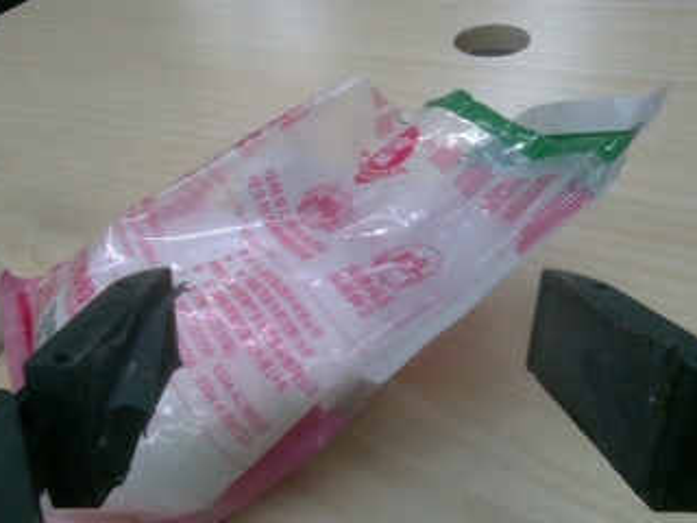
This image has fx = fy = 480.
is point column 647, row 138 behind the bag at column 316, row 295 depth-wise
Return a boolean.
true
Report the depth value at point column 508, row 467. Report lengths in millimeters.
151 millimeters
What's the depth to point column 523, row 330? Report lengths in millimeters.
183 millimeters
